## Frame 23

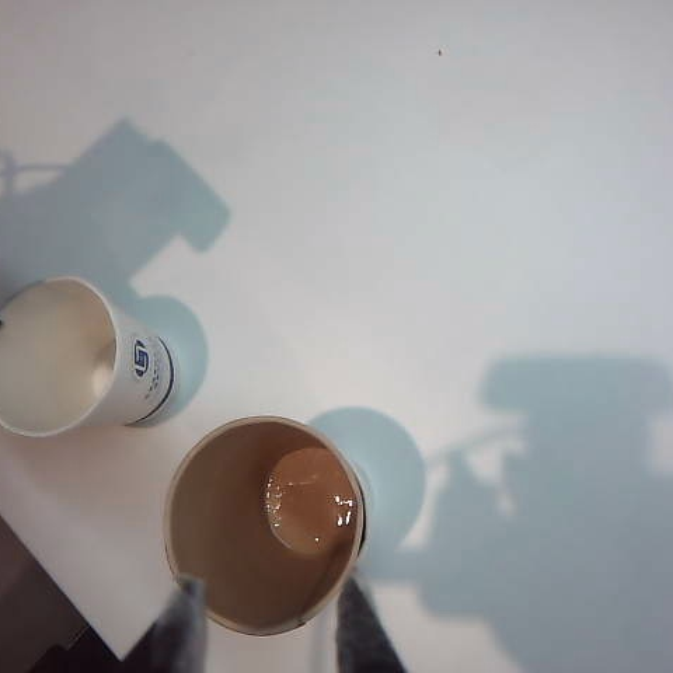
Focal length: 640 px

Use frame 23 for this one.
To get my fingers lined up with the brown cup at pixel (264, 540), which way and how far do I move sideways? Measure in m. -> Left: 0.027 meters.
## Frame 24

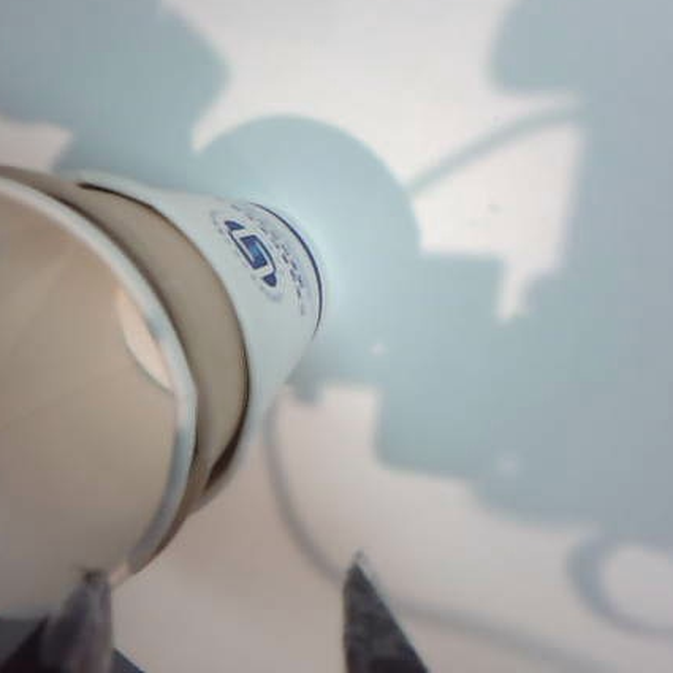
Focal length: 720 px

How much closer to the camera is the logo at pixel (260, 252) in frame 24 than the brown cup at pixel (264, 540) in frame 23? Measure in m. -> 0.147 meters.
